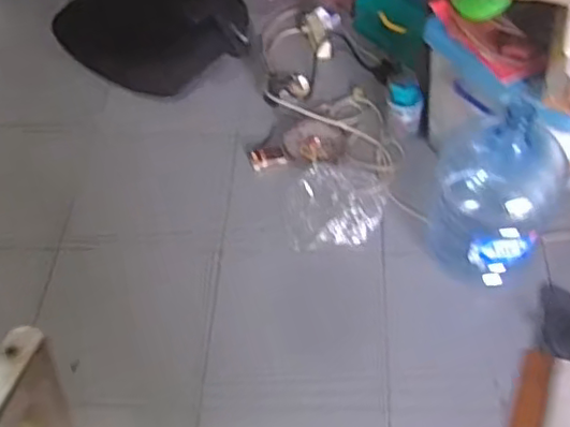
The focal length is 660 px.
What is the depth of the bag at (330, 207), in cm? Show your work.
Opposite edges: (285, 205), (386, 205)
Physical size ~ 25.6 cm
Size in the image = 386 - 285 = 101 px
Distance from the camera = focal length * physical size / size in the image = 660 * 25.6 / 101 = 167.3 cm
